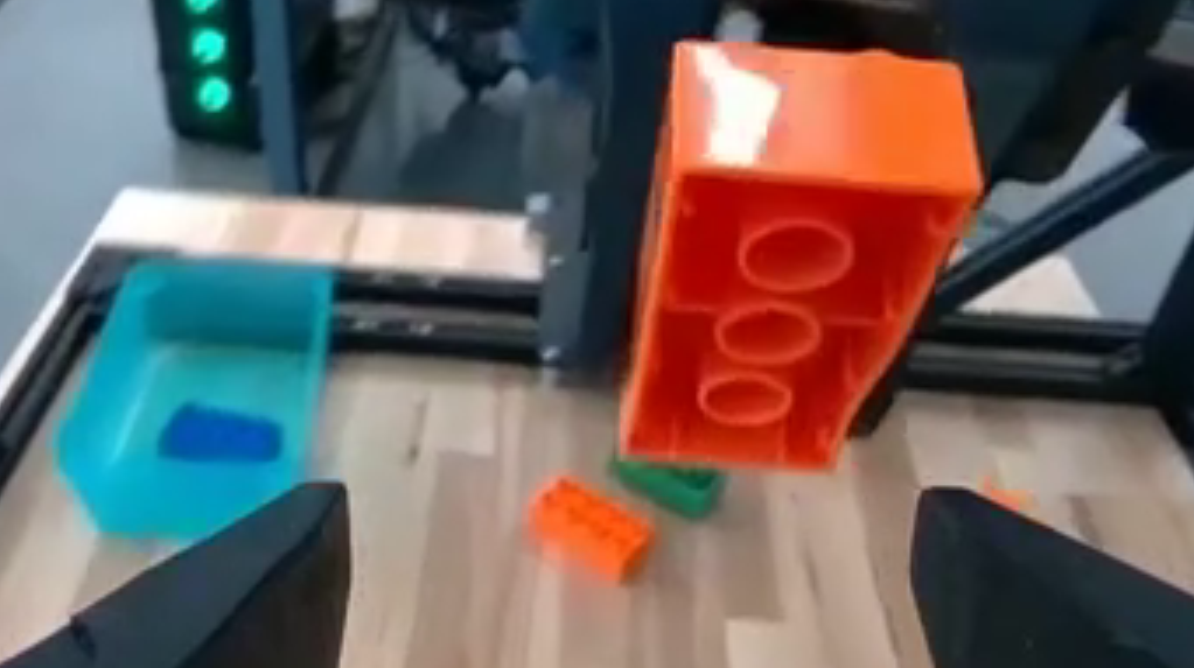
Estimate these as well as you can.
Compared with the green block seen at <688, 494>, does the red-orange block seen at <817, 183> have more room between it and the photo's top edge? no
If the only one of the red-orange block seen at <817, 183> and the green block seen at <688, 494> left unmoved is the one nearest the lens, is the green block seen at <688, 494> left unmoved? no
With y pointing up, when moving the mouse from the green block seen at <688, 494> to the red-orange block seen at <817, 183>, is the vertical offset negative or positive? positive
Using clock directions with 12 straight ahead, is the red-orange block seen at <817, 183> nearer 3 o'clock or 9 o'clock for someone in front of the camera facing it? 9 o'clock
